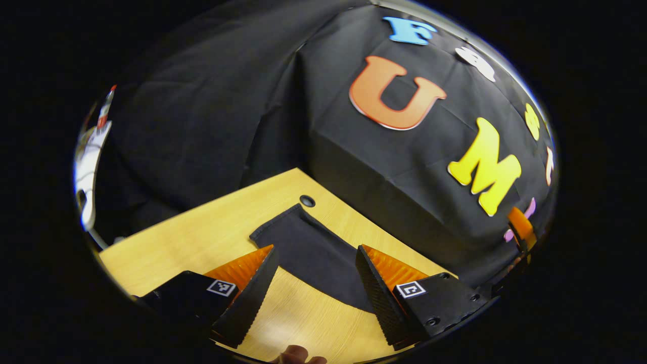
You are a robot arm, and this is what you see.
[request] Which lies at the greater depth: the jeans near 313,253 or the light wooden table near 202,237?
[reply] jeans
[request] What is the depth value of the surface at 383,113, in centimetres? Roughly is fine.
[reply] 46
[request] Compare the surface at 186,153 with the surface at 372,261: which one is closer to the camera?
[reply] surface at 372,261
[request] Estimate the camera's range to the surface at 198,110. Use centimetres. Roughly is fine.
[reply] 37
